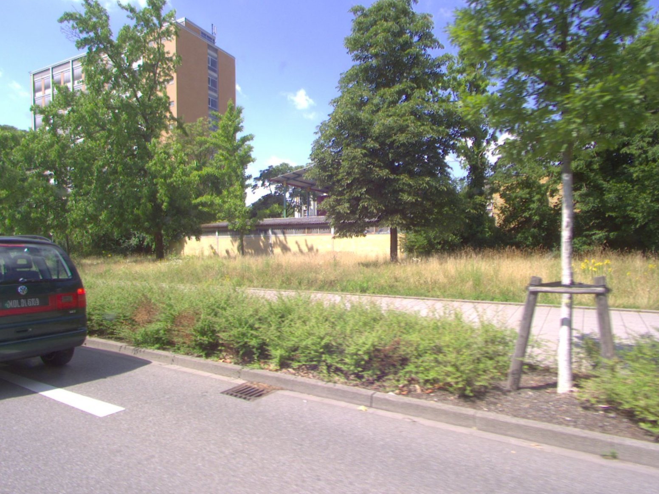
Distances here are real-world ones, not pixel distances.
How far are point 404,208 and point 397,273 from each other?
16.9ft

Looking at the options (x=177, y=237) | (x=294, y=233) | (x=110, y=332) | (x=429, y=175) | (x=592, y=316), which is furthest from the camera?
(x=177, y=237)

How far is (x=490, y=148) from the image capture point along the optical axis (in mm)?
4939

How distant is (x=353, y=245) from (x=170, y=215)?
472 inches

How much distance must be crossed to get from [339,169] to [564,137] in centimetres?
1360

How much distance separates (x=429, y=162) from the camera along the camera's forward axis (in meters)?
17.0

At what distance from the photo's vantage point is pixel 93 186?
23.4m

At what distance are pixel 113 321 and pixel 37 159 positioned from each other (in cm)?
1899

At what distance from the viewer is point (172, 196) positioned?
79.2 ft

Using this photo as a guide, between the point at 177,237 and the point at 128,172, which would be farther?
the point at 177,237

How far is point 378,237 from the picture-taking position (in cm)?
2805

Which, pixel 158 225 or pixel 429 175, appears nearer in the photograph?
pixel 429 175

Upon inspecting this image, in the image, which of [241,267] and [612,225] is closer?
[241,267]

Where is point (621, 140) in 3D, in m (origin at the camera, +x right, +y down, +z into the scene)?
(2.59, -0.91, 3.77)

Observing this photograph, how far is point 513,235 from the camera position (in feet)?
71.1

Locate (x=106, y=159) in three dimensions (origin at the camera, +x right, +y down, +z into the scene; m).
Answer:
(-13.80, -5.21, 25.58)

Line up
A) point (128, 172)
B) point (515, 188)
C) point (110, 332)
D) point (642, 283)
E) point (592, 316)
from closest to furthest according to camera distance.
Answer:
point (110, 332)
point (592, 316)
point (642, 283)
point (515, 188)
point (128, 172)

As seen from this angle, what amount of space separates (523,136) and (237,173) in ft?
56.9

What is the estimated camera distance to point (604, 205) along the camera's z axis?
690 inches

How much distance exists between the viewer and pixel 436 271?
46.8ft

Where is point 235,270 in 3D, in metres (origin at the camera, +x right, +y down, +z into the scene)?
(-3.48, 0.82, 15.39)

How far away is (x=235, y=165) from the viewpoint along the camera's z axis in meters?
19.9

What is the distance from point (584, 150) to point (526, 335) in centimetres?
365
